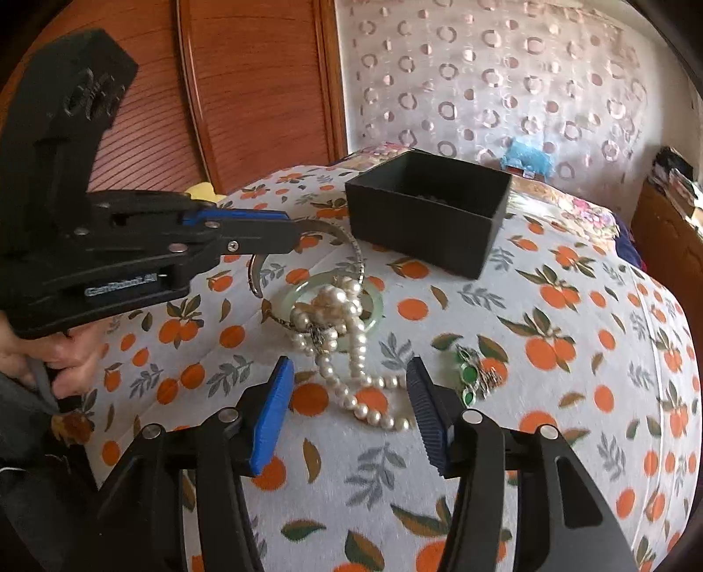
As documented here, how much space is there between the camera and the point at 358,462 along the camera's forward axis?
11.8 cm

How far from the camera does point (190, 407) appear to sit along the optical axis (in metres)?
0.142

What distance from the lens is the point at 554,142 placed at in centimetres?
124.8

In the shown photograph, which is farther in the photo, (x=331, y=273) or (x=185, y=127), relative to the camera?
(x=185, y=127)

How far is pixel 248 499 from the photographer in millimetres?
103

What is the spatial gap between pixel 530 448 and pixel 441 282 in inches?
6.07

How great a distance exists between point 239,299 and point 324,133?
1.279 meters

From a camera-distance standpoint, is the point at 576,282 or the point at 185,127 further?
the point at 185,127

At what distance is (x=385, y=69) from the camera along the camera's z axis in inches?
60.44

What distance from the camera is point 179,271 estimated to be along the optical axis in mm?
79

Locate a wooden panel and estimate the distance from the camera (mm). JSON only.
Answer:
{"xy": [264, 88], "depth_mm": 791}

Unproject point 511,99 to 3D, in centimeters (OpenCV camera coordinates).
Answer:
(111.0, -135.4, 123.4)

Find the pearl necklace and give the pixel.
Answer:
(338,308)

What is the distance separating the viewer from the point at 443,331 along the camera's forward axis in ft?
0.559

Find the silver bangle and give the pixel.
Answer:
(352, 247)

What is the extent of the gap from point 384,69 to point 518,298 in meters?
2.222

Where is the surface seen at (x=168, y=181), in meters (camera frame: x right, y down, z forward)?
(-0.596, -0.376, 0.682)

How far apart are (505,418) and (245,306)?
0.645 feet

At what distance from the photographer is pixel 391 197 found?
199 millimetres

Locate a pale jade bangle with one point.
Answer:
(374, 304)

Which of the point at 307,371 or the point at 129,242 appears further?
the point at 307,371

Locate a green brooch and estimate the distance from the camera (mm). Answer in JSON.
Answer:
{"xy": [475, 379], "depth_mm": 140}
